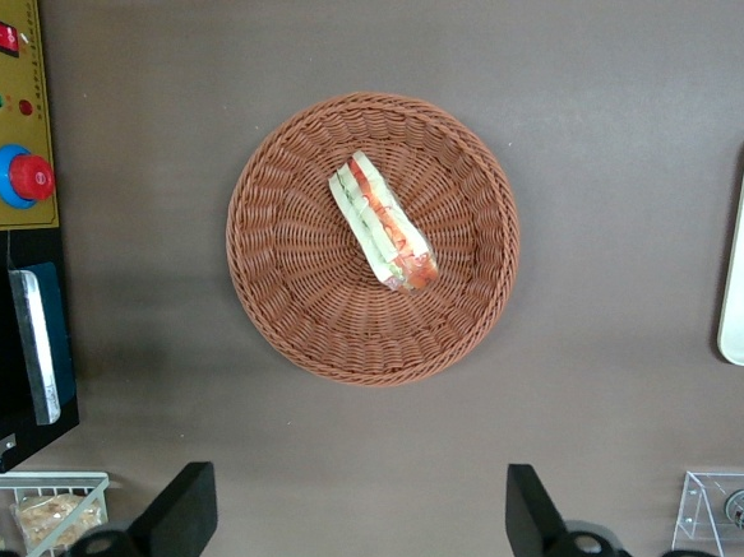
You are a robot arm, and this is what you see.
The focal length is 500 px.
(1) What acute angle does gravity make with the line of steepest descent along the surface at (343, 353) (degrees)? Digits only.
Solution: 37
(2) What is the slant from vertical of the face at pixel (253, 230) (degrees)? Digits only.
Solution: 34
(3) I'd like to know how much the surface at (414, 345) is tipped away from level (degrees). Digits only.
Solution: 53
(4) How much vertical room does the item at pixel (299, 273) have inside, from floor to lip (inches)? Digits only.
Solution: 2
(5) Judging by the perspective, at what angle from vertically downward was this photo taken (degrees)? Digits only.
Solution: 11
